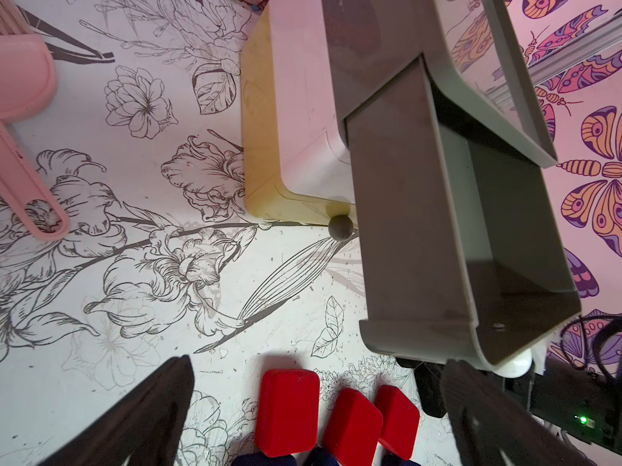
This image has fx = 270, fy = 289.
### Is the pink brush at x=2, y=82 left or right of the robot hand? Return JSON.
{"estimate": "left"}

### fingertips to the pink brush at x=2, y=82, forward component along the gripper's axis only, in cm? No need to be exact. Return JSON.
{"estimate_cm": 14}

